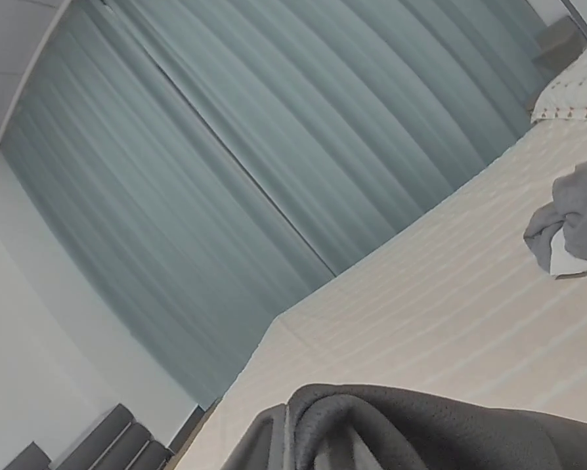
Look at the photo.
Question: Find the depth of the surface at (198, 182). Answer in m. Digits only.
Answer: 1.96

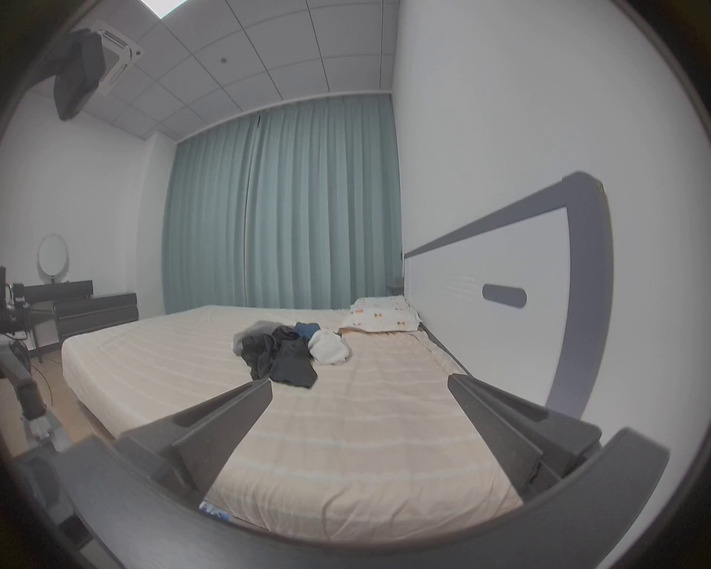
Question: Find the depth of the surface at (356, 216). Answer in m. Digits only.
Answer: 1.89

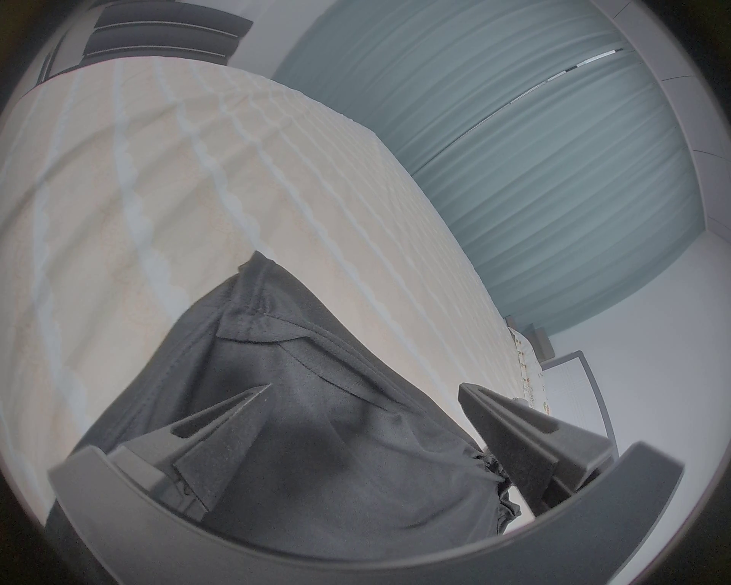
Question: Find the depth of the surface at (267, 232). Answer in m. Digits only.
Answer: 0.15

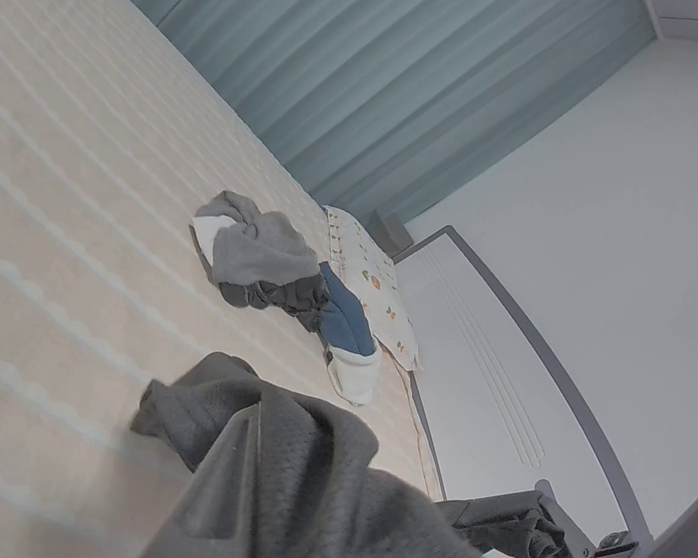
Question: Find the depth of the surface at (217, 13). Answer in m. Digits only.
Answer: 1.11

